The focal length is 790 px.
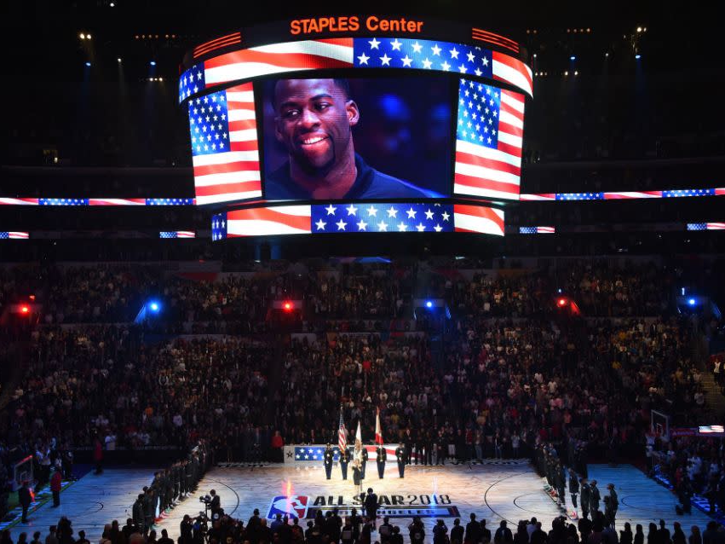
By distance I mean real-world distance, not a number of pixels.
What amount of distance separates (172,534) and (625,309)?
26413 millimetres

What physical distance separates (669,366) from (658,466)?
861 centimetres

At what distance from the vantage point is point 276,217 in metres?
21.4

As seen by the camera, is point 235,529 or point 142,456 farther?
point 142,456

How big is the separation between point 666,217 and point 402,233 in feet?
96.3

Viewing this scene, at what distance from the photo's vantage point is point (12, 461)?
26804mm

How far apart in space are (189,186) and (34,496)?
82.2ft

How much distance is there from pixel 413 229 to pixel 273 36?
6.14 m

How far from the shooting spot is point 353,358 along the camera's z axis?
3612 centimetres

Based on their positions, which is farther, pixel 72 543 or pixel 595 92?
pixel 595 92

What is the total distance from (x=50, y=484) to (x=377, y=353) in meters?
15.8

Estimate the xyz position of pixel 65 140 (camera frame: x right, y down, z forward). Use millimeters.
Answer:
(-18139, -8030, 47954)

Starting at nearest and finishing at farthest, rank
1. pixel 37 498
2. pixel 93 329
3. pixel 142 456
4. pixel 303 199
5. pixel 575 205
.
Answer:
pixel 303 199, pixel 37 498, pixel 142 456, pixel 93 329, pixel 575 205

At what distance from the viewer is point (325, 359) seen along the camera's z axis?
3582cm

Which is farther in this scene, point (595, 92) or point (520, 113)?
point (595, 92)

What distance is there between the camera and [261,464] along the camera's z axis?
3120 centimetres

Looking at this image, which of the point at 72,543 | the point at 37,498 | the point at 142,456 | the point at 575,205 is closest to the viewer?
the point at 72,543

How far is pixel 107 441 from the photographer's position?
31.0 meters

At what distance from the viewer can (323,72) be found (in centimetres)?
1994

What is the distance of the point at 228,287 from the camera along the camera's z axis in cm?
4232

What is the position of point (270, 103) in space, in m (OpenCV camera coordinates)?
(-2.43, -4.43, 20.81)

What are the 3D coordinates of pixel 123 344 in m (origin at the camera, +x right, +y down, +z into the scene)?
(-11.50, 3.50, 37.81)

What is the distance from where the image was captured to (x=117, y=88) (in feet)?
159
